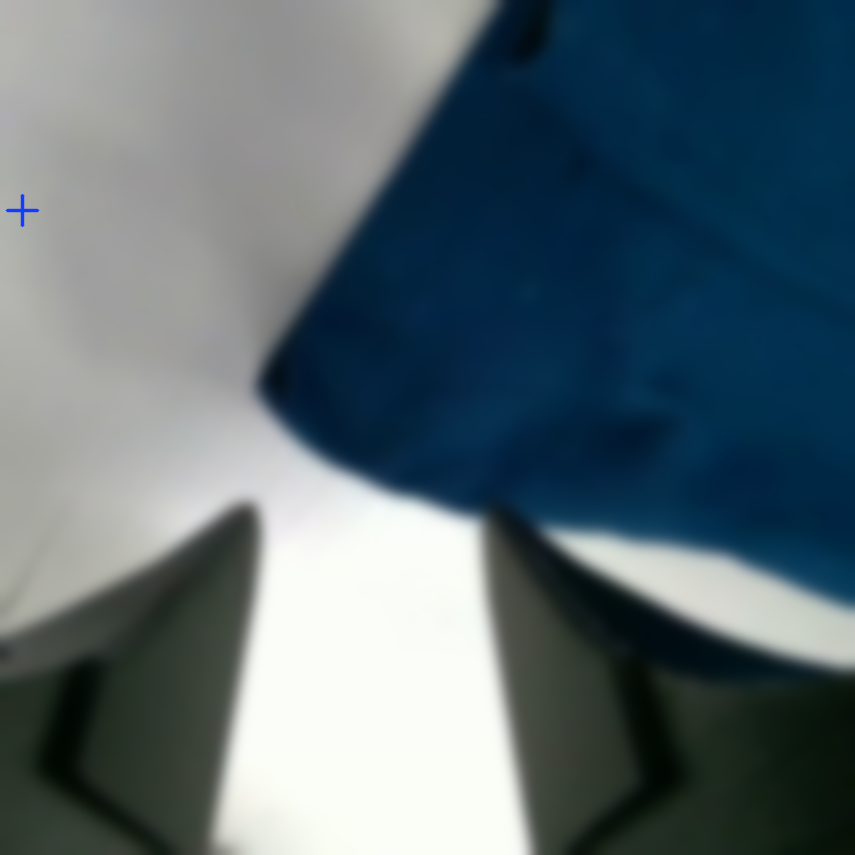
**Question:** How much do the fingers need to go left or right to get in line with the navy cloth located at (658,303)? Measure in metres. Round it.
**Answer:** right: 0.07 m

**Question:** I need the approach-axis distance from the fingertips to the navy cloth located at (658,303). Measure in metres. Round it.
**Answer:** 0.05 m

